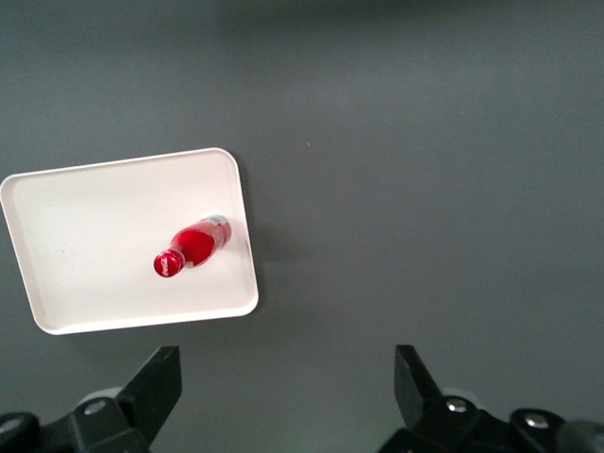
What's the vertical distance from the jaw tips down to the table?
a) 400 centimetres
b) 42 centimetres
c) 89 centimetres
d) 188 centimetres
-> b
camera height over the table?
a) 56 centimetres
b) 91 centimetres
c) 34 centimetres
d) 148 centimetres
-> a
